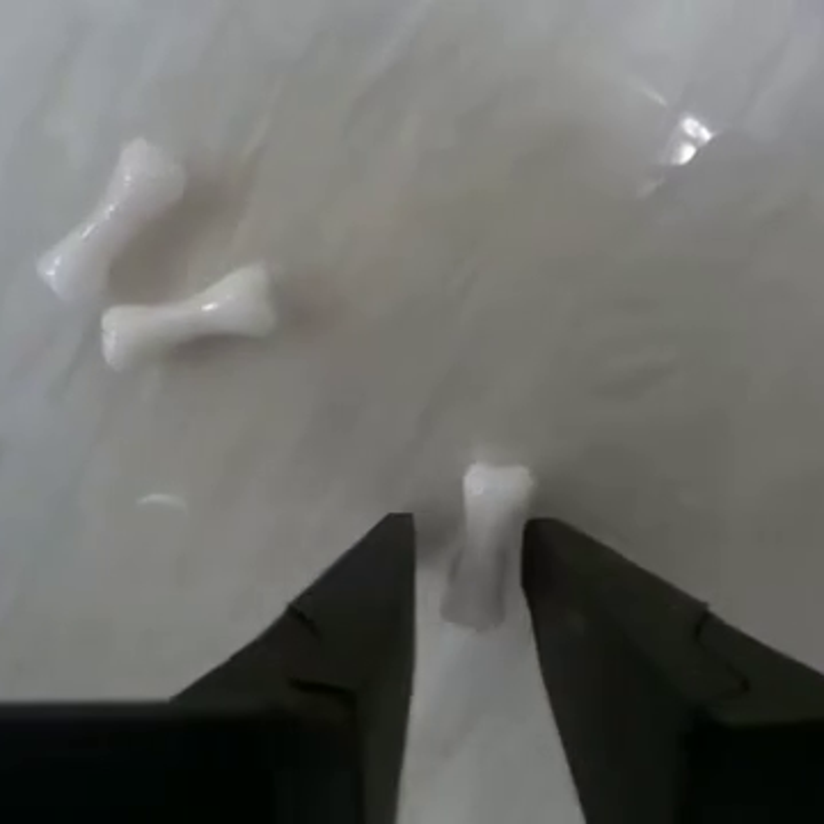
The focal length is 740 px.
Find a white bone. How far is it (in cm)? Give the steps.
Location: (145, 184)
Edges: (60, 294), (166, 153)
Size in the image = √((166 − 60)² + (294 − 153)²) = 176 px
Real size ≈ 2.5 cm
Distance = focal length × real size / size in the image = 740 × 2.5 / 176 = 10.5 cm
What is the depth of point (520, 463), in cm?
10.2
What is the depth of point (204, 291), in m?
0.101
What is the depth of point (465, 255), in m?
0.095
